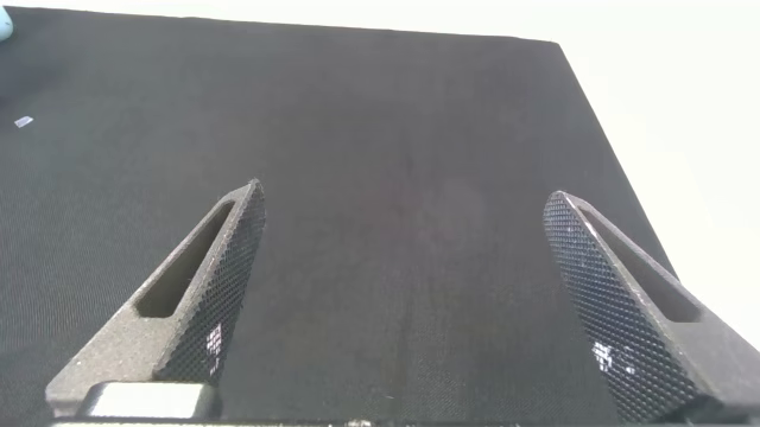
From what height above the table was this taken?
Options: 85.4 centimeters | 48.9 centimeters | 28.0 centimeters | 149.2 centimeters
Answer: 28.0 centimeters
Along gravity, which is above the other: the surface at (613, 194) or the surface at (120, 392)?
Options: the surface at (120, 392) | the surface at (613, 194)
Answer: the surface at (120, 392)
